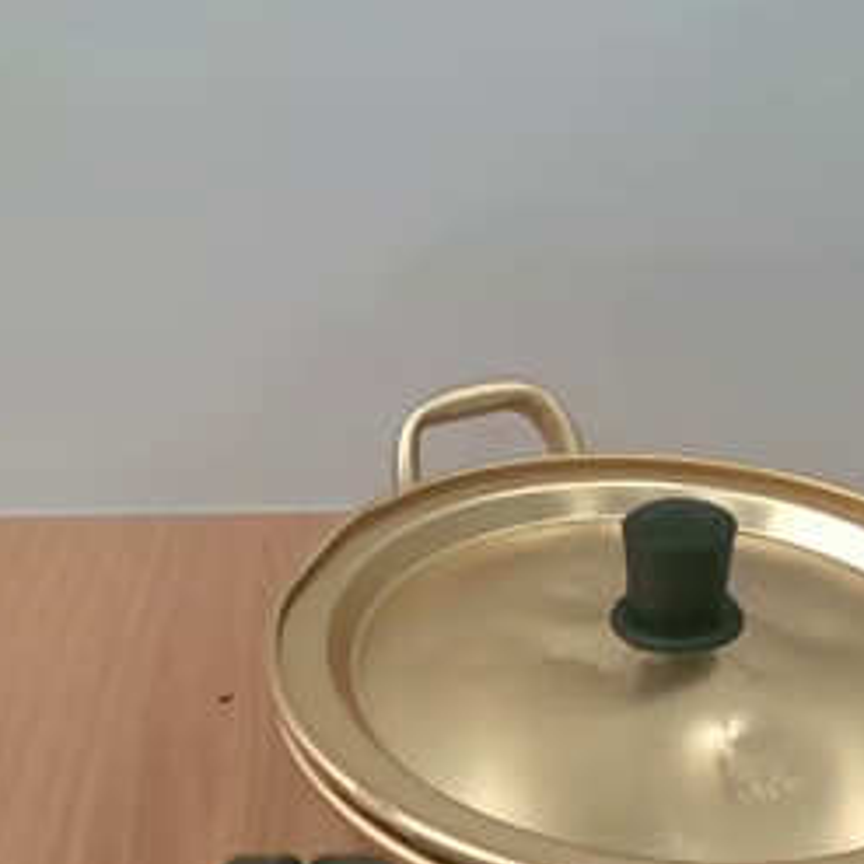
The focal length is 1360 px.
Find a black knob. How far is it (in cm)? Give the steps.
Position in the image: (676, 606)
Edges: (678, 498), (678, 652)
Span in pixels = 652 - 498 = 154 px
True span: about 3.2 cm
Depth = focal length * true span / span in pixels = 1360 * 3.2 / 154 = 28.3 cm
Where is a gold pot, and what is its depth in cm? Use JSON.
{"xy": [697, 739], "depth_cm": 26.0}
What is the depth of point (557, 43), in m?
0.420
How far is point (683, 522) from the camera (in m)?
0.280
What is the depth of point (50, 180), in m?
0.436
